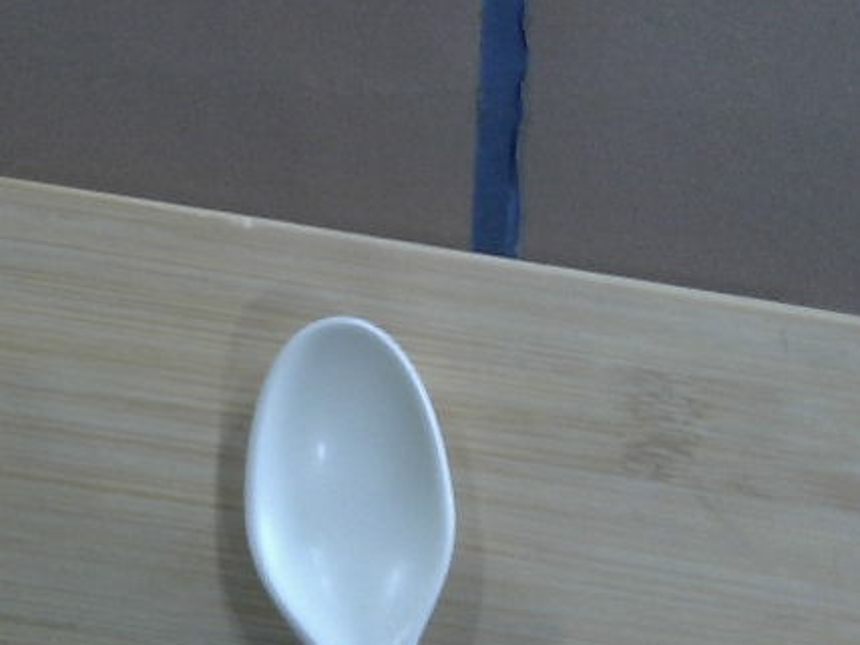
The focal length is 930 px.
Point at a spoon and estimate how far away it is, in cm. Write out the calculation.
Position in the image: (348, 465)
Endpoints: (254, 559), (449, 559)
Span in pixels = 449 − 254 = 195 px
Physical span ≈ 3.2 cm
Depth = focal length × physical span / span in pixels = 930 × 3.2 / 195 = 15.3 cm
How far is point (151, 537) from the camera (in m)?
0.16
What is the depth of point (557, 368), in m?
0.17
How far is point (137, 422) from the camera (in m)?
0.16
